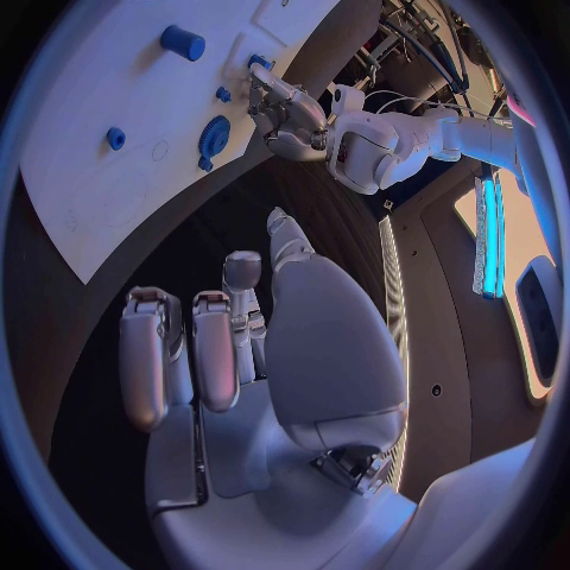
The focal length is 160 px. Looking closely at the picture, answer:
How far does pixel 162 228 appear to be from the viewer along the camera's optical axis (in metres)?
0.253

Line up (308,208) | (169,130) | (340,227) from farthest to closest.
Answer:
(340,227) → (308,208) → (169,130)

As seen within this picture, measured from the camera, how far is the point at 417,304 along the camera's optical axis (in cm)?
132.4

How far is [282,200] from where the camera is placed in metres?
0.905

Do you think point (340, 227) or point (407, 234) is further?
point (407, 234)

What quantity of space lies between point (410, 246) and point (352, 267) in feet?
4.700

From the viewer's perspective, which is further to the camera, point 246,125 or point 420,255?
point 420,255

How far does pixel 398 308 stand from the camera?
146.6 centimetres

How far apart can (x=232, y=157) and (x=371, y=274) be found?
157.9cm

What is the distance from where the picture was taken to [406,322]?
4.326 ft

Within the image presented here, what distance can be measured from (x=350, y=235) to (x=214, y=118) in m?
1.520

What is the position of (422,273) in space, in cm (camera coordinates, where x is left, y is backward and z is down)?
(-167.8, -145.6, -10.5)

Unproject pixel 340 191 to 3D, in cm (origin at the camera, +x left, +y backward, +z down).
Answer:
(-73.3, -176.1, -91.4)

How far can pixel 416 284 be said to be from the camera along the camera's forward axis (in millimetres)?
1455

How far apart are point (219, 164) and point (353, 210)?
6.413 feet

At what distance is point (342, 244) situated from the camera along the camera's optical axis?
1.256 meters

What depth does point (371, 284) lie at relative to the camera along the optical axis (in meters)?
1.411

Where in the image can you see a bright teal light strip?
(489, 232)
